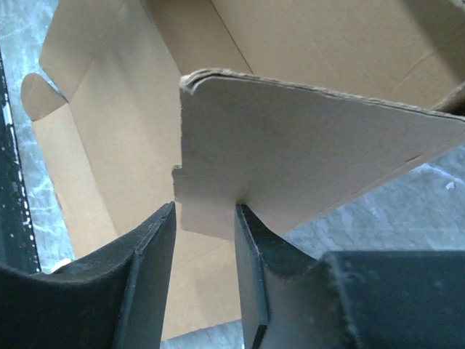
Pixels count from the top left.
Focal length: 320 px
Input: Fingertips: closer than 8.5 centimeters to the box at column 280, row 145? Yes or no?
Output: yes
